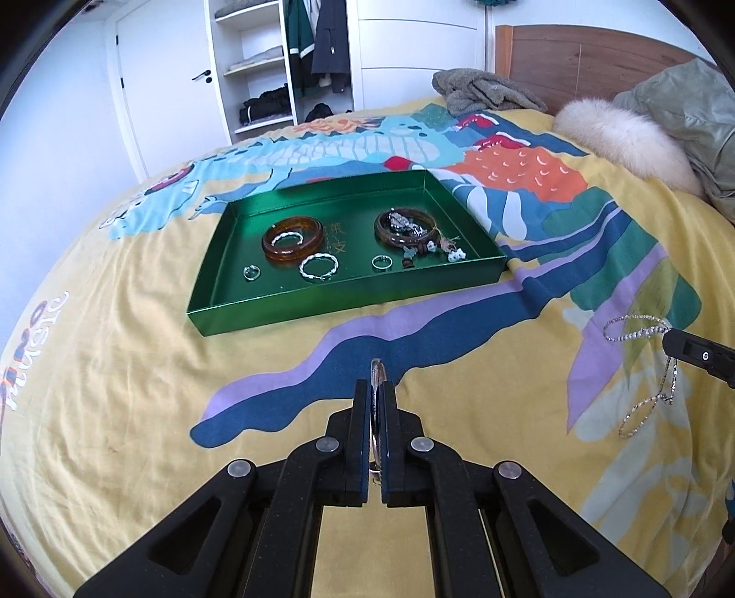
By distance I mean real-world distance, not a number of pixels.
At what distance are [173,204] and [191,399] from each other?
19.39 inches

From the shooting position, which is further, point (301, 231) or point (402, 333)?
point (301, 231)

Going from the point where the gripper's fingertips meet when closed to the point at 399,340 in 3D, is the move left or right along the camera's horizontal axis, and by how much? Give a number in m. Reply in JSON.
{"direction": "right", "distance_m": 0.021}

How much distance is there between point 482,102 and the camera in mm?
607

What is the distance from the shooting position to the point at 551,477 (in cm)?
14.1

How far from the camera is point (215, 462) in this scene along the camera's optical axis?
165 millimetres

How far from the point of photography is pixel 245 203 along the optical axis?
1.172ft

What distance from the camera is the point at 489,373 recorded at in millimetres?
204

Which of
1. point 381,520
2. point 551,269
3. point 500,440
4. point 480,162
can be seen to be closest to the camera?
point 381,520

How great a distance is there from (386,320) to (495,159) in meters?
0.424

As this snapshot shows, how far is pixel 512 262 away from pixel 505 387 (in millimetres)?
132

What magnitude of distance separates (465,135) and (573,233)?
43.4 centimetres

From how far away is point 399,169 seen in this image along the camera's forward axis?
43.1cm

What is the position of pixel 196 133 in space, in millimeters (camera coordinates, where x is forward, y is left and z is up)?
(1501, 1340, 1359)

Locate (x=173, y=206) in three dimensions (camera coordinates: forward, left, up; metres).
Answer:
(0.458, 0.424, 0.226)

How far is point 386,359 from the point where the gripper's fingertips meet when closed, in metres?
0.088

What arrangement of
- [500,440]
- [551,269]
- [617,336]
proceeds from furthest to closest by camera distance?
1. [551,269]
2. [617,336]
3. [500,440]

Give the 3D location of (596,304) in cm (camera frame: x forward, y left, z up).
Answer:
(22.9, -23.3, 1.0)

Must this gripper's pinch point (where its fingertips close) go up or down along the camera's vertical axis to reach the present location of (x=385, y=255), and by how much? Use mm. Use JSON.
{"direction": "up", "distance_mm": 97}

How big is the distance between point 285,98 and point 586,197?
1.580m

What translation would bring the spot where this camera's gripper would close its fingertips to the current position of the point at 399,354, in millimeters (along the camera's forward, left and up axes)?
(91, -20, 3)

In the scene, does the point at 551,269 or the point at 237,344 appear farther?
the point at 551,269

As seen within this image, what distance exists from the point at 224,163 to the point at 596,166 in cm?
83.5

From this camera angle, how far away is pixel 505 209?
322mm

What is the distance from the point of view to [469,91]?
1.970 ft

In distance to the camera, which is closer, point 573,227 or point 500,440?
point 500,440

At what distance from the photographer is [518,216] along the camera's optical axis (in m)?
0.320
